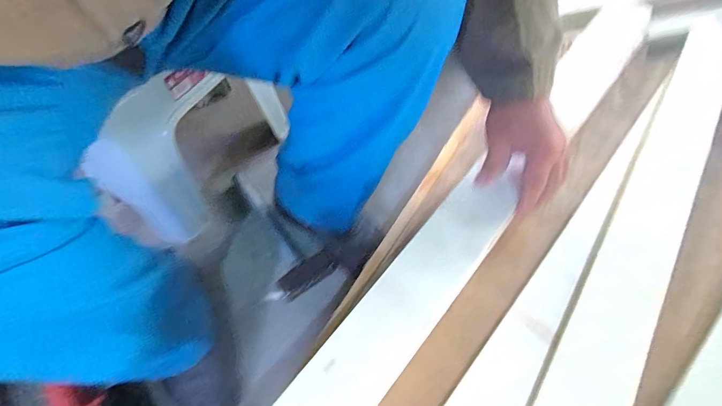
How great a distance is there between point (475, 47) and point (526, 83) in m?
0.068

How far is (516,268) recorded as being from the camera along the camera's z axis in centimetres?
40.1

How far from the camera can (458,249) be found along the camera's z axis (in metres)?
0.382

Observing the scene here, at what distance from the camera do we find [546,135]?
1.216ft

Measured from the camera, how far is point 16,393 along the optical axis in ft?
1.680

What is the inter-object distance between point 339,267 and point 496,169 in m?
0.307

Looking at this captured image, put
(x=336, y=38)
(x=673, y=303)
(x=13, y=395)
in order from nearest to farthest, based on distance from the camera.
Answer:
(x=336, y=38) < (x=673, y=303) < (x=13, y=395)

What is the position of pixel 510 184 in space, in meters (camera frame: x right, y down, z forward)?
(0.178, -0.022, 0.409)

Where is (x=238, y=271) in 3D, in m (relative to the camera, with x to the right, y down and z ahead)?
(-0.220, 0.124, 0.616)

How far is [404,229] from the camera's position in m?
0.459

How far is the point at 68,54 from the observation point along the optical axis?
0.218 meters

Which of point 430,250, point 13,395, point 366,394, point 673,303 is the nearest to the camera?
point 366,394

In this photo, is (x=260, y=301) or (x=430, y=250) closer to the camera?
(x=430, y=250)

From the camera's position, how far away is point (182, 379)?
0.514 meters

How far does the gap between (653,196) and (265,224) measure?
0.650m

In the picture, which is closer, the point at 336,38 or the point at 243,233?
the point at 336,38

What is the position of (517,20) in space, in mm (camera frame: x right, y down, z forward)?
(148, -173, 325)

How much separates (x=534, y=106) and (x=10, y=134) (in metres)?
0.453

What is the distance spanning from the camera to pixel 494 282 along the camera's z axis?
0.397 metres

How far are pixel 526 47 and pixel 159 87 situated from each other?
466mm

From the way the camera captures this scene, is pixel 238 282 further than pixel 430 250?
Yes

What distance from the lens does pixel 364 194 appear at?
493 mm

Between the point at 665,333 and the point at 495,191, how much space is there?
0.275 meters
